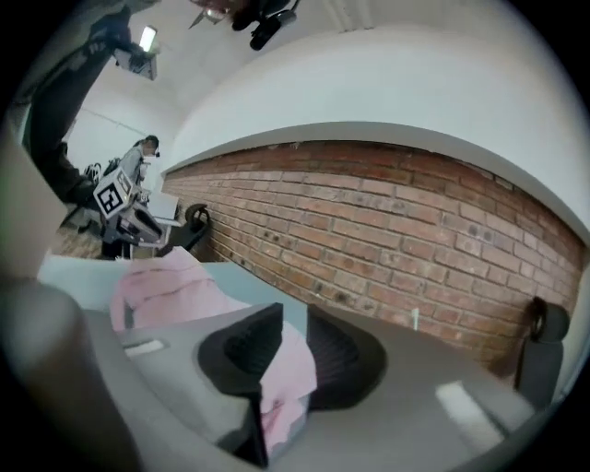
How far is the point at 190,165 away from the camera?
1387 mm

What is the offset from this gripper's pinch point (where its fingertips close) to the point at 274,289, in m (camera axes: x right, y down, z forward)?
(-0.092, 0.176, 0.468)

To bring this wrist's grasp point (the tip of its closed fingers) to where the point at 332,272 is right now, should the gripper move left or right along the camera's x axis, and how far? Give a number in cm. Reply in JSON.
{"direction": "right", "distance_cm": 13.4}

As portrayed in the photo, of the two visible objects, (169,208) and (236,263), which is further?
(169,208)

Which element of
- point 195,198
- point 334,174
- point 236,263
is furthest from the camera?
point 195,198

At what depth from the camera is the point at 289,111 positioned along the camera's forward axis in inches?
19.71

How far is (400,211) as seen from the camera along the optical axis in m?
0.401

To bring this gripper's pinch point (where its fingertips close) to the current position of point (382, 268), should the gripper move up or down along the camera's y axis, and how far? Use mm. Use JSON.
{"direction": "down", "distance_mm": 54}

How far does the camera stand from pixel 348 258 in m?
0.467

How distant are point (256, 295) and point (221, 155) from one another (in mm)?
1138

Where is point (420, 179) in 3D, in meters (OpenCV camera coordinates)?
(0.432, -0.199, 0.372)

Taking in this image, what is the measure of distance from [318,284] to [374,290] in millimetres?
200

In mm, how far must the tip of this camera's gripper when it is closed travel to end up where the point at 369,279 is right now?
414

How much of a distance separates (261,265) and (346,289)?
0.392 metres

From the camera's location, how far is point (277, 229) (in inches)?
24.39

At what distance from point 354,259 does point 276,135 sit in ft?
2.097

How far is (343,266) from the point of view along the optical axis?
471 millimetres

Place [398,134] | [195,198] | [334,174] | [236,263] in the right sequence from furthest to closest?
[195,198] > [236,263] > [334,174] > [398,134]

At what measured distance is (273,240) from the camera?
0.624 meters

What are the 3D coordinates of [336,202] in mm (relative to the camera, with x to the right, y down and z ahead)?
(148, -129, 513)

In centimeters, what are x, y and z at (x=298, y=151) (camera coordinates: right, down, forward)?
(0.5, -41.5, 62.3)

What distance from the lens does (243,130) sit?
2.116 ft

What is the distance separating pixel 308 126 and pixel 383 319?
751 millimetres

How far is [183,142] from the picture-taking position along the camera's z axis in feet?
4.559

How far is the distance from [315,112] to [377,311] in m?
0.765

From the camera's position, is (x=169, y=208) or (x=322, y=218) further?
(x=169, y=208)

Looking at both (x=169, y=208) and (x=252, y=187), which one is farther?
(x=169, y=208)
